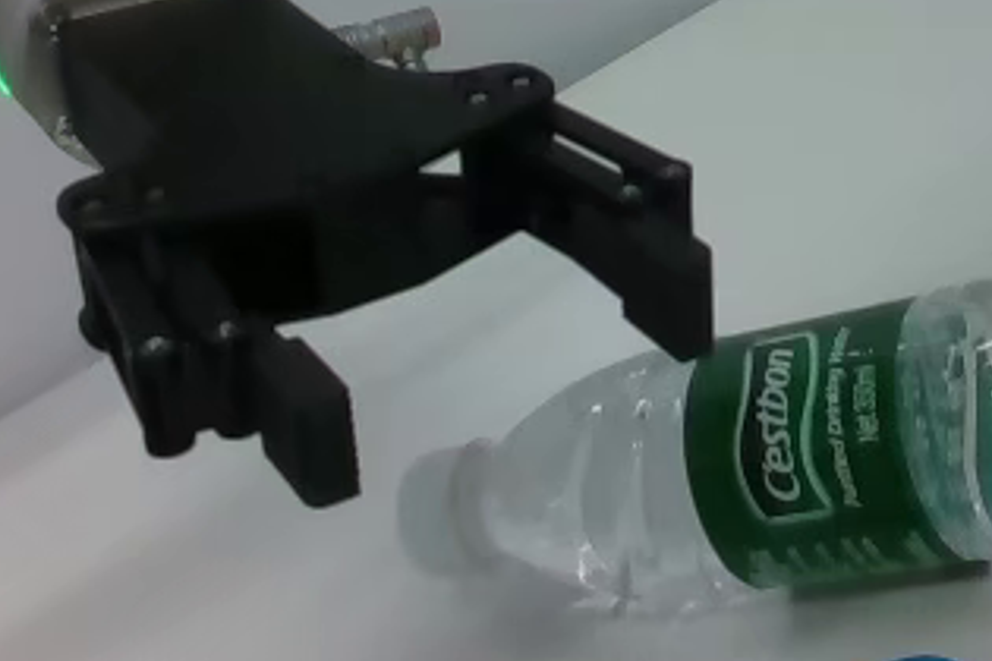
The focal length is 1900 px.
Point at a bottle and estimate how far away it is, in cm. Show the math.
Location: (921, 435)
Endpoints: (736, 339), (769, 585)
Size in pixels = sqrt((769 - 736)^2 + (585 - 339)^2) = 248 px
Real size ≈ 5.6 cm
Depth = focal length * real size / size in pixels = 1900 * 5.6 / 248 = 42.9 cm
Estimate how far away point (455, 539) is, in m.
0.505
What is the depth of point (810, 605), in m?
0.445
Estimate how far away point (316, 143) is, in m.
0.344
